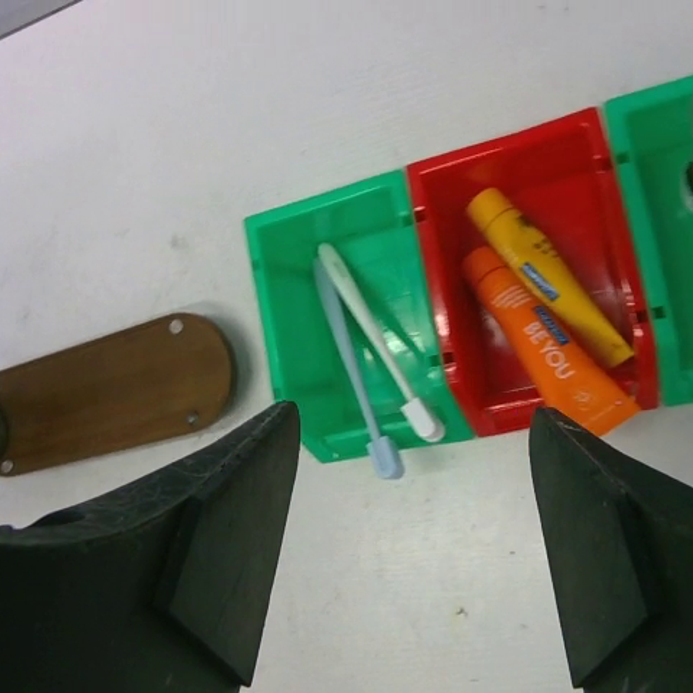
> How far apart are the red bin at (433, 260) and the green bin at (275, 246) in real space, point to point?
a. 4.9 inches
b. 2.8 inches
a
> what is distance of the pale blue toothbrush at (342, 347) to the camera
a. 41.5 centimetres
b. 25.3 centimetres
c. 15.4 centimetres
a
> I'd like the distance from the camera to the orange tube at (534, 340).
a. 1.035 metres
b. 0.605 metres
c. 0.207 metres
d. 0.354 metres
d
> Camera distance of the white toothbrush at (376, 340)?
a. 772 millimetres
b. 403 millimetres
b
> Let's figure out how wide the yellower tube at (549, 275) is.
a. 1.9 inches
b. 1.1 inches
b
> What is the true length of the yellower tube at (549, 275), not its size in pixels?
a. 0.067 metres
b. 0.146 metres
b
